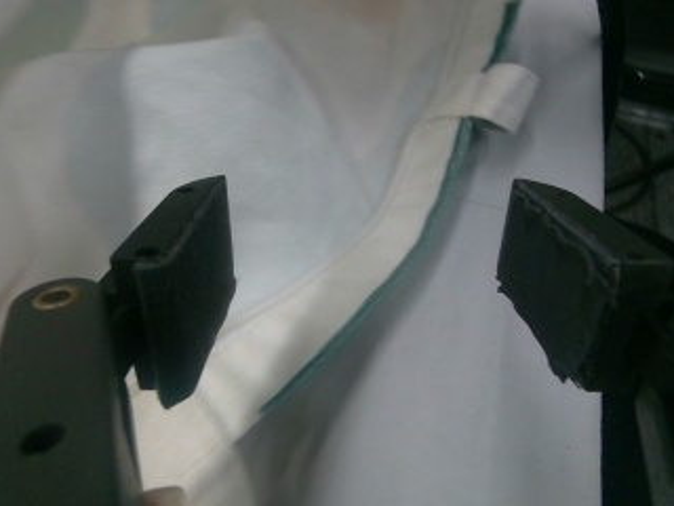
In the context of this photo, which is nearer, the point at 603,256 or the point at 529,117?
the point at 603,256

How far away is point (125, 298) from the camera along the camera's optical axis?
7.8 cm

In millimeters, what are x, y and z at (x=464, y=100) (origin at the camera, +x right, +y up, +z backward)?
(52, 63, -187)

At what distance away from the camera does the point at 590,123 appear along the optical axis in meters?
0.228

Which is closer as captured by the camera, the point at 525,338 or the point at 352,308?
the point at 352,308

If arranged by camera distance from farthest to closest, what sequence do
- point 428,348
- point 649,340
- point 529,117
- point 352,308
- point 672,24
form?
point 672,24, point 529,117, point 428,348, point 352,308, point 649,340

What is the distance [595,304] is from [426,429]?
90mm

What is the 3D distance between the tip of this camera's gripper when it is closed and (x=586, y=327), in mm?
51

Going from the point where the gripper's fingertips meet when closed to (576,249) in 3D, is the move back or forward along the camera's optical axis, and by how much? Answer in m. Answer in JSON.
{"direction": "back", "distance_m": 0.023}

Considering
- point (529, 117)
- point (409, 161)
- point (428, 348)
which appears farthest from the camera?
point (529, 117)

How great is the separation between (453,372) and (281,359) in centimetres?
6.5

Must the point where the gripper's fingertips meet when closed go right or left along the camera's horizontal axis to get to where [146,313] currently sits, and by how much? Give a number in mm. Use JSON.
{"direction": "left", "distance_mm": 38}

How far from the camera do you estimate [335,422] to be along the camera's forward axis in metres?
0.154

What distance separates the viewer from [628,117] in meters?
1.039

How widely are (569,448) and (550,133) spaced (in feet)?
0.478

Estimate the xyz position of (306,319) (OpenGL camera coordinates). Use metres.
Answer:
(-0.010, -0.021, -0.143)

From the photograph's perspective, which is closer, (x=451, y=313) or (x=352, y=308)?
(x=352, y=308)

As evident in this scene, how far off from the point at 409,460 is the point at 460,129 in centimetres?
12.5

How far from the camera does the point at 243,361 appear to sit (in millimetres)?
135

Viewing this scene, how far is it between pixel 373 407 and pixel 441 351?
1.28 inches

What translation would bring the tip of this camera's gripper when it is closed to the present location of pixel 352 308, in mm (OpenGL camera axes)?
(0, -22, -37)

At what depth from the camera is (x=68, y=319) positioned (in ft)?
0.232

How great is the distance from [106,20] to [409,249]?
0.197m

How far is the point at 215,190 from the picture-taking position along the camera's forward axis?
10.5 centimetres

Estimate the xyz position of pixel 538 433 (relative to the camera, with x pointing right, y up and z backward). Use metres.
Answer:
(0.068, -0.061, -0.153)

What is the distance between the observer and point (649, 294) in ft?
0.243

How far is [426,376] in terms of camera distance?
162 millimetres
